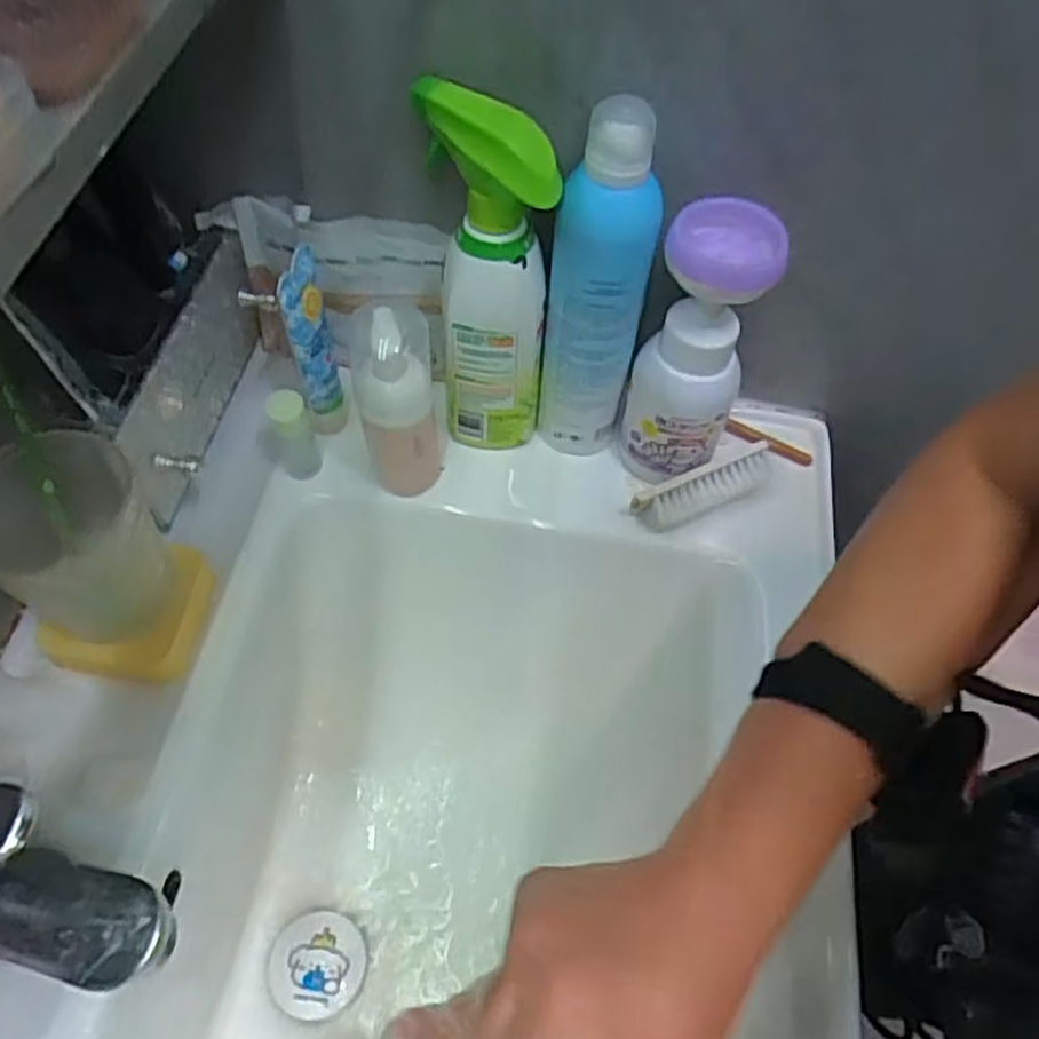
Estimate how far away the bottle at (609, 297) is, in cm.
49.8
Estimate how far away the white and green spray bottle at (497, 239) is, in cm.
50.7
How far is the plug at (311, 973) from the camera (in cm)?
54.2
